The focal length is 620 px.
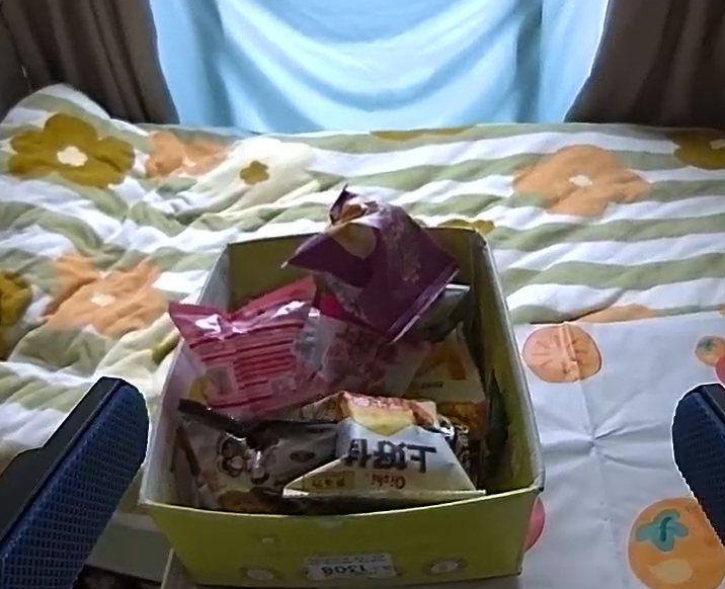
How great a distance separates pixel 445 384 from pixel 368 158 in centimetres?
98.3

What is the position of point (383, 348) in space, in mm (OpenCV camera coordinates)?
(17, 45, 509)

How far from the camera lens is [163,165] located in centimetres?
142.7

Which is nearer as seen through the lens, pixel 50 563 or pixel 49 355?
pixel 50 563

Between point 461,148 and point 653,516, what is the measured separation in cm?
112.4

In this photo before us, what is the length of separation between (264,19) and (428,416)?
4.668 feet

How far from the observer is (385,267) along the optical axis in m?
0.50

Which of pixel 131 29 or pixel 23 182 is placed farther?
pixel 131 29

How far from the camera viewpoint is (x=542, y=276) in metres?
1.05

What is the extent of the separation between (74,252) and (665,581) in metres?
1.09

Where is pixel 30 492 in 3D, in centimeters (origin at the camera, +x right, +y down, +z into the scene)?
(-5.4, 3.4, 8.7)

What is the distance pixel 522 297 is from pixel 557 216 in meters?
0.28

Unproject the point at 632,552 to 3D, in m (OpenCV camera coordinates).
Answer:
(0.203, 0.207, 0.421)

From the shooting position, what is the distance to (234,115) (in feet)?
5.51

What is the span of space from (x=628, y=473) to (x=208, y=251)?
2.939 feet

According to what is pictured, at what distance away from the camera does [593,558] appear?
0.42 meters

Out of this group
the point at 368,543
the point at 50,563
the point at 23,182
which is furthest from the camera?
the point at 23,182

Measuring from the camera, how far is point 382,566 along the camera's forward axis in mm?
386

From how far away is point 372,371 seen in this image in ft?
1.65

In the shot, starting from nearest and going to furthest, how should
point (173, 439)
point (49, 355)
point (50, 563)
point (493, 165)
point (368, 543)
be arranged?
point (50, 563)
point (368, 543)
point (173, 439)
point (49, 355)
point (493, 165)

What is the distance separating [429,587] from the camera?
418 mm

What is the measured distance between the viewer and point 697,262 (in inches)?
40.65

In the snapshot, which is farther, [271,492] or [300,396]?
[300,396]
